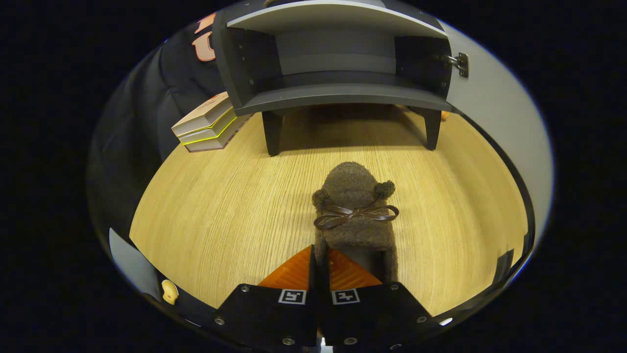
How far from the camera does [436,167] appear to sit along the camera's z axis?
225mm

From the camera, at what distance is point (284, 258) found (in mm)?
166

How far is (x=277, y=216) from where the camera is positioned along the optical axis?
207mm

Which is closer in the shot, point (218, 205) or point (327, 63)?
point (218, 205)

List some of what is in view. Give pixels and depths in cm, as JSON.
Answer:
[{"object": "wooden table", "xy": [220, 210], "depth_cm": 22.5}]

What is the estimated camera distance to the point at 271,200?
227 millimetres

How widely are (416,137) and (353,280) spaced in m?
0.336

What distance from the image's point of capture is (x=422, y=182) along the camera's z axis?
0.210 meters

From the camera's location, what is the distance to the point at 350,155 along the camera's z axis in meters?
0.268

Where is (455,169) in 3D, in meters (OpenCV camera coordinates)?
(0.256, -0.029, 0.215)

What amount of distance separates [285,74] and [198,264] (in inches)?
22.26

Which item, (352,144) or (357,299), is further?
(352,144)

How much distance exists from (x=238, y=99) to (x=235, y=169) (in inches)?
6.17

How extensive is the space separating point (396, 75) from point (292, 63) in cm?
30.4

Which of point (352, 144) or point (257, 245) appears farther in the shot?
point (352, 144)

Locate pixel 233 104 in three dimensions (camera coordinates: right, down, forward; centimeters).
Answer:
(-12.3, -13.3, 18.6)

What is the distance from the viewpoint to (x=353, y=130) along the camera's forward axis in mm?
321

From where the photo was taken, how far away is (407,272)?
13.1cm
